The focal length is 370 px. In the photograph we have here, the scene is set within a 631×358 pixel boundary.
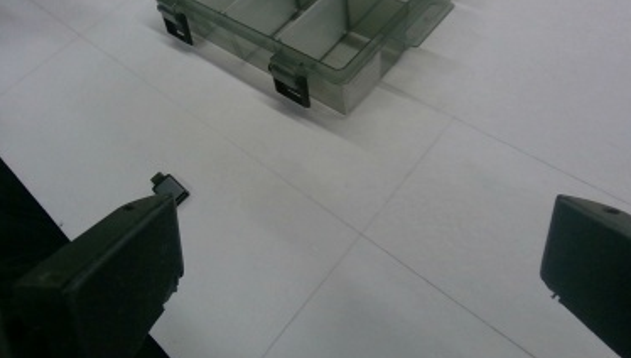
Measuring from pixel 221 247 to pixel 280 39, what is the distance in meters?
0.125

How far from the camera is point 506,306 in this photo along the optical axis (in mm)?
168

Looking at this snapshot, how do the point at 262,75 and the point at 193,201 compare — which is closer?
the point at 193,201

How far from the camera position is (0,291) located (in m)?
0.222

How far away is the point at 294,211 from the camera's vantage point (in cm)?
21.0

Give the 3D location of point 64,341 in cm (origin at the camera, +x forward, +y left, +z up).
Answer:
(5.6, 3.8, -2.5)

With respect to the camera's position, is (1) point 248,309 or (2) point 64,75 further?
(2) point 64,75

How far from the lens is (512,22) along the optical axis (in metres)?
0.249

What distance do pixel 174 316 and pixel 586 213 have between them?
188 mm

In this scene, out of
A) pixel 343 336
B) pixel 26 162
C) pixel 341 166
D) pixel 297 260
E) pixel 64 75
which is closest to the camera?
pixel 343 336

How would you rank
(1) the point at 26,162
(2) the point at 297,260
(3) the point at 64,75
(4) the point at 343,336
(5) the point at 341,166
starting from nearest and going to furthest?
(4) the point at 343,336
(2) the point at 297,260
(5) the point at 341,166
(1) the point at 26,162
(3) the point at 64,75

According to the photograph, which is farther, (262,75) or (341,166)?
(262,75)

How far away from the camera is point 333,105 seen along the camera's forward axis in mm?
229

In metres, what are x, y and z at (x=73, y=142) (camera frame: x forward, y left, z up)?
(0.266, 0.172, 0.026)

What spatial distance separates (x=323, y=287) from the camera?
0.614 ft

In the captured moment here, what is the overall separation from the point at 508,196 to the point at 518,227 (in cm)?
1.7

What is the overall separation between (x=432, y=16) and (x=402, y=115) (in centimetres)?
6.0

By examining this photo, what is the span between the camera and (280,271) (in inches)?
7.69

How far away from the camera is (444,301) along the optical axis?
0.174m

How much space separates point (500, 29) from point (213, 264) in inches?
9.46

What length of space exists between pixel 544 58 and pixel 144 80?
0.924 feet

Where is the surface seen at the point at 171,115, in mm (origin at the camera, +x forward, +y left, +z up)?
(262, 101, 44)

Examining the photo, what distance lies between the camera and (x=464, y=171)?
0.204 metres
